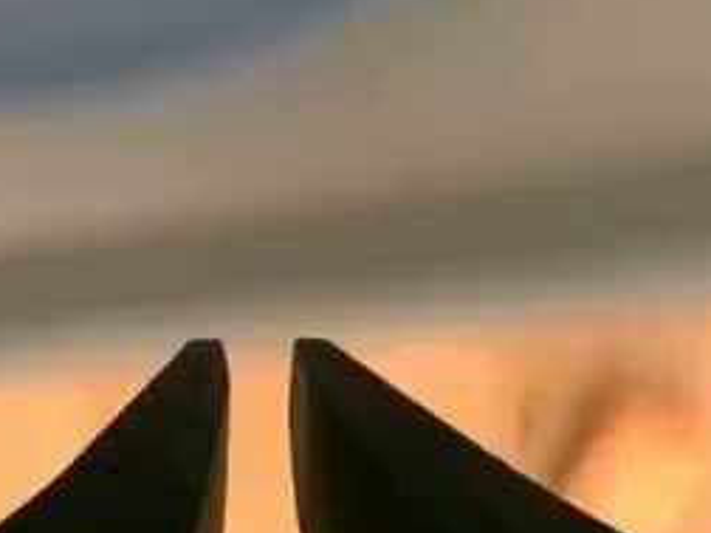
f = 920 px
- Determine whether the point at (224, 210) is located at a distance greater than 30 cm from the camera. Return JSON.
- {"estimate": false}
- 30 cm: is the point at (15, 328) farther than that from the camera? Return JSON.
- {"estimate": false}
- Please compute the straight-line distance between the point at (684, 204) and the point at (303, 382). I need it in cm. Return JSON.
- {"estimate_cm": 8.8}
- I'd like the distance from the camera to the point at (684, 204). I need it in cm. Return JSON.
- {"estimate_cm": 15.9}
